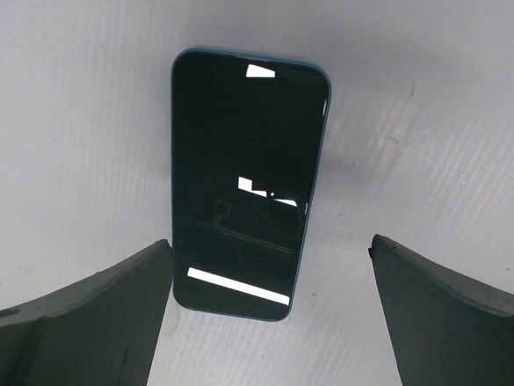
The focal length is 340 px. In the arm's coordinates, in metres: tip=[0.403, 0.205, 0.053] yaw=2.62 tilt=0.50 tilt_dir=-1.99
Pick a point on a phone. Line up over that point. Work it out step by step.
Phone: at (249, 114)
Spot straight below the gripper: (275, 216)
Gap right in the picture ≈ -0.011 m
Gap up in the picture ≈ 0.051 m
Picture right, in the arm's axes = (cos(yaw), sin(yaw)) = (cos(2.62), sin(2.62)) = (-0.867, 0.498)
Picture up, in the arm's axes = (-sin(yaw), cos(yaw)) = (-0.498, -0.867)
Move = gap right × picture right + gap up × picture up = -0.011 × (-0.867, 0.498) + 0.051 × (-0.498, -0.867) = (-0.016, -0.050) m
New position = tip + move = (0.403, 0.205) + (-0.016, -0.050) = (0.387, 0.155) m
Distance to move = √((-0.016)² + (-0.050)²) = 0.052 m
Lined up before the move (within 0.02 m)? 0.052 ≥ 0.02, so no
